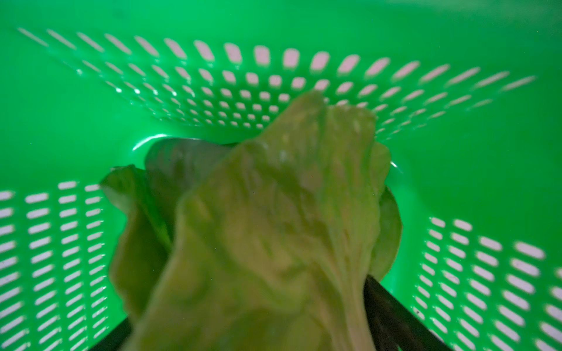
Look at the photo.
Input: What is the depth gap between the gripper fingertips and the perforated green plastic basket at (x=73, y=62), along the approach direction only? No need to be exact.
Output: The remaining forward travel before the fingers are even with the perforated green plastic basket at (x=73, y=62) is 2 cm.
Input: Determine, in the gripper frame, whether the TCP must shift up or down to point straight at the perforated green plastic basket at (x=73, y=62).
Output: In the end effector's frame, pointing straight at the perforated green plastic basket at (x=73, y=62) requires the gripper to move up.
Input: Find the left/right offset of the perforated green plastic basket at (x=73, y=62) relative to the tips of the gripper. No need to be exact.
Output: In the left-right direction, the perforated green plastic basket at (x=73, y=62) is displaced from the claw by 7 cm to the left.
